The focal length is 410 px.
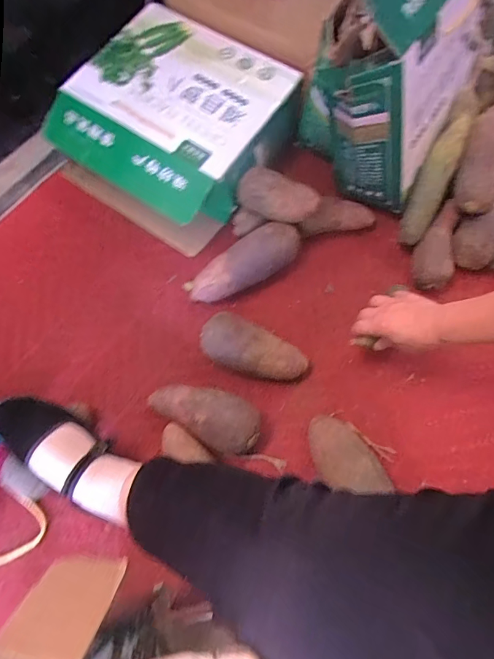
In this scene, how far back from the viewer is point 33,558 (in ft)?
1.88

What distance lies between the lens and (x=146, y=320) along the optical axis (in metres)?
0.72

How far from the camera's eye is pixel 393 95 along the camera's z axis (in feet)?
1.90

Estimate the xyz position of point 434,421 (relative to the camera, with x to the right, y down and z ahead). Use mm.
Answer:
(296, 146, 653)

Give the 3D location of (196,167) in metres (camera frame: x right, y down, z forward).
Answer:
(-0.085, -0.269, 0.688)

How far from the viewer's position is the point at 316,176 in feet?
2.57

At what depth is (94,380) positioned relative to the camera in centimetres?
67.7

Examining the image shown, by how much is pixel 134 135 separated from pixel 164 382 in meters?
0.43

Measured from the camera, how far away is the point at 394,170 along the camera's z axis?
0.69 meters

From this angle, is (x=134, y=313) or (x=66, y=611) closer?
(x=66, y=611)

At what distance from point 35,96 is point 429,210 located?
0.74 meters

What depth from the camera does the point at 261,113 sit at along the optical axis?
0.73m

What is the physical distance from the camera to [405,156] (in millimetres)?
677

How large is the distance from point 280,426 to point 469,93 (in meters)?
0.64

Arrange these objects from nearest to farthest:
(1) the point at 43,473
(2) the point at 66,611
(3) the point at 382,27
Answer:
1. (2) the point at 66,611
2. (1) the point at 43,473
3. (3) the point at 382,27

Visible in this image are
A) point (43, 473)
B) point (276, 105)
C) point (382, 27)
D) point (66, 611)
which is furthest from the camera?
point (276, 105)

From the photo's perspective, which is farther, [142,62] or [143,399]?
[142,62]

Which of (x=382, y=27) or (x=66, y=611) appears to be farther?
(x=382, y=27)

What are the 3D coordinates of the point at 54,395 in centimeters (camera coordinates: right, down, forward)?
(-31.2, 10.7, 66.1)

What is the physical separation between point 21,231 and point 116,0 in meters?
0.53

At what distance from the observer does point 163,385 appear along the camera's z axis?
67.6 centimetres

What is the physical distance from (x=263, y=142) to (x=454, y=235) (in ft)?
1.22
